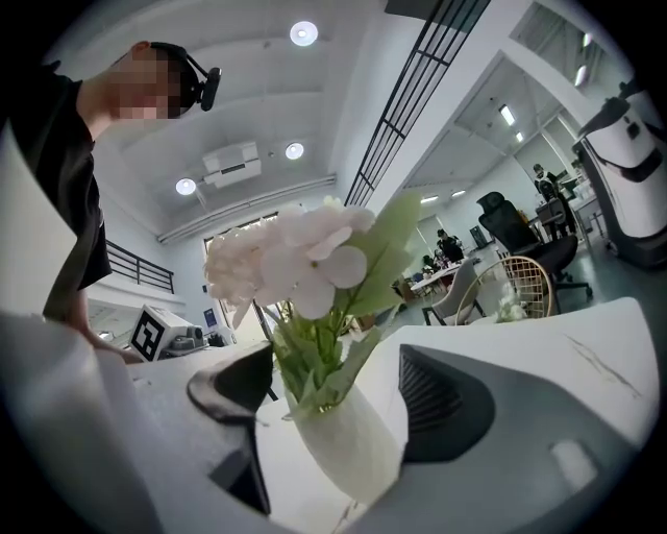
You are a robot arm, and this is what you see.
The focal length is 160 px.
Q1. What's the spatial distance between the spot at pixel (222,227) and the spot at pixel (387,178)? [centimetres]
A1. approximately 509.5 cm

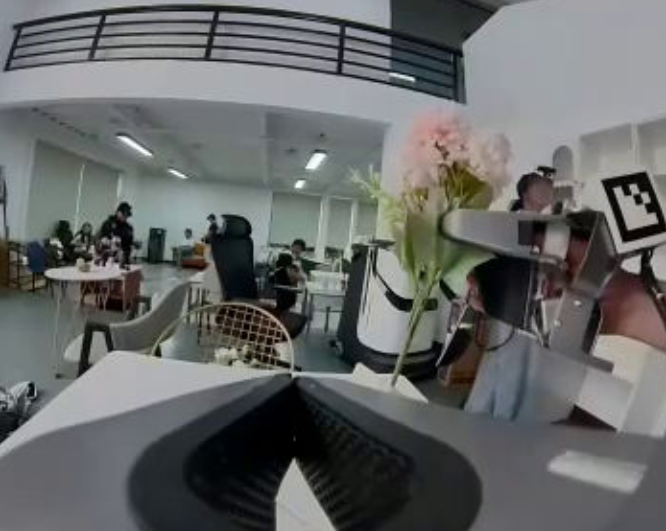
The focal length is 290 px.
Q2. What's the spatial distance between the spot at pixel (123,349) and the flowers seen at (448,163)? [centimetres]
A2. approximately 125.8 cm

